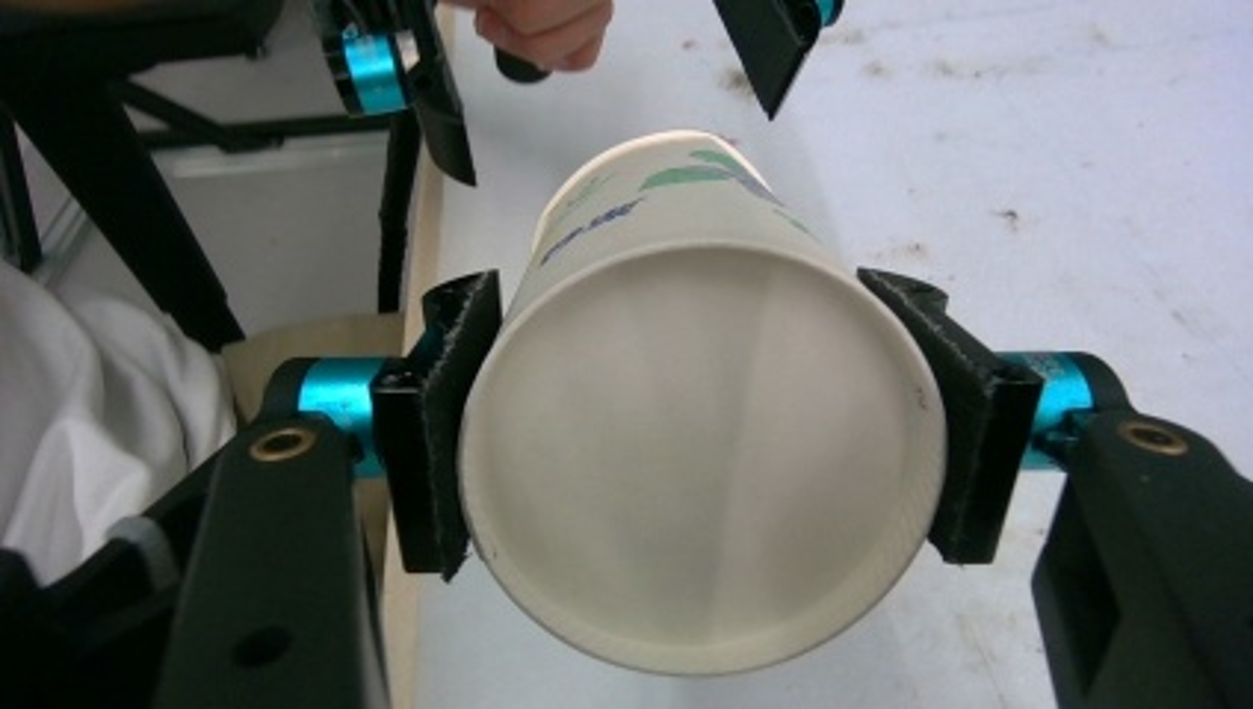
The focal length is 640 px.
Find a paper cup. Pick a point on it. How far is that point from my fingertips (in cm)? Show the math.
Where the fingertips would meet: pixel (676, 391), depth ~ 11.2 cm
Paper cup: pixel (701, 429), depth ~ 7.8 cm
Forward = object depth - fingertip depth = 7.8 - 11.2 = -3.4 cm
Right of the fingertips ~ 0.0 cm
Down from the fingertips ~ 0.3 cm
Straight-line distance = sqrt(forward**2 + right**2 + down**2) = sqrt((-3.4)**2 + 0.0**2 + 0.3**2) = 3.4 cm
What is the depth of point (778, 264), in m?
0.071
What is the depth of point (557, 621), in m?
0.085
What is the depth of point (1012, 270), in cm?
26.8
